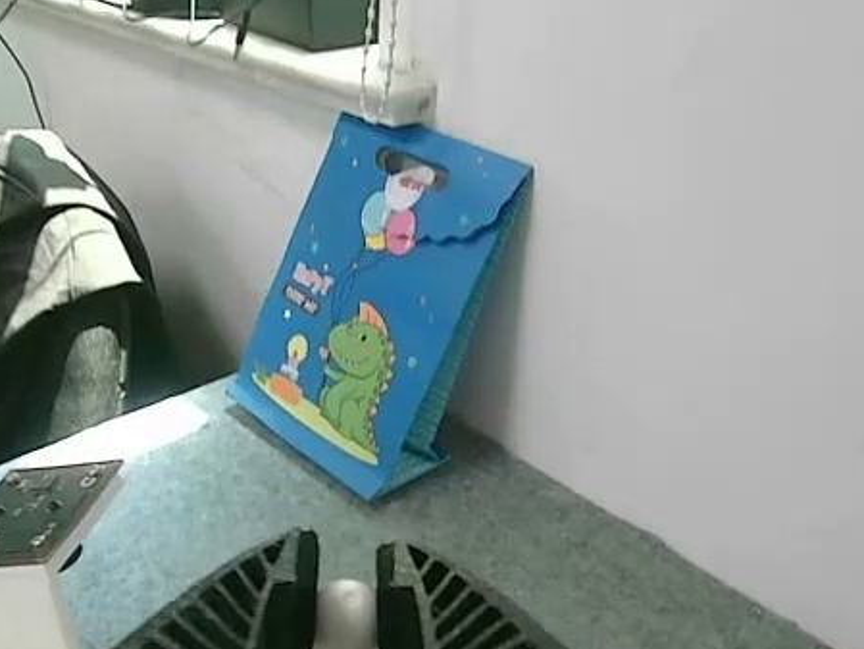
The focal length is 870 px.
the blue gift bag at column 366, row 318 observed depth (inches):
26.0
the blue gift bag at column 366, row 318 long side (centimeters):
26.5
